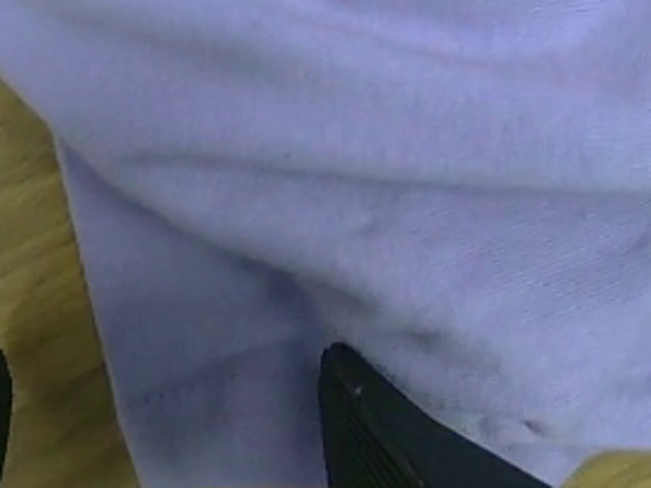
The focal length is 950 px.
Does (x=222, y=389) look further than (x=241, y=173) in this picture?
Yes

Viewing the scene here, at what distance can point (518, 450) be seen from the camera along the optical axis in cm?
14.8

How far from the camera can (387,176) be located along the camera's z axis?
0.410 ft

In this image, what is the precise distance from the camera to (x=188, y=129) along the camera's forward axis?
12.0cm

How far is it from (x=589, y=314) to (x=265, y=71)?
5.9 cm

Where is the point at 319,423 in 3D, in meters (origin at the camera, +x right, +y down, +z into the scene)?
(-0.001, 0.030, 0.162)

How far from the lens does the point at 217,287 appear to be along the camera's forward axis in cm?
14.8

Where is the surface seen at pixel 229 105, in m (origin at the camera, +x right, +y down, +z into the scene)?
(-0.012, -0.017, 0.119)

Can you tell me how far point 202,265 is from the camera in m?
0.146

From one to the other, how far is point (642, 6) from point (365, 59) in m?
0.038

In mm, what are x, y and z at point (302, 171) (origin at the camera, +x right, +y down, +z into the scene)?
(-3, -9, 124)

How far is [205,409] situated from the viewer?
15.7 cm

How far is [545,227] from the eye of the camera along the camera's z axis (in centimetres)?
13.5

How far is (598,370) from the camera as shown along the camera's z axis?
0.144m

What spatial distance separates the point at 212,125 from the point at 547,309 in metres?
0.054

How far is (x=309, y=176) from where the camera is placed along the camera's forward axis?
0.126 m

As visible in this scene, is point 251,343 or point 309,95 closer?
point 309,95

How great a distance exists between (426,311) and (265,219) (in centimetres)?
2.5

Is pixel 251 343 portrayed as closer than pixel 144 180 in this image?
No

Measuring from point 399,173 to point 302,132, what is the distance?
14 mm
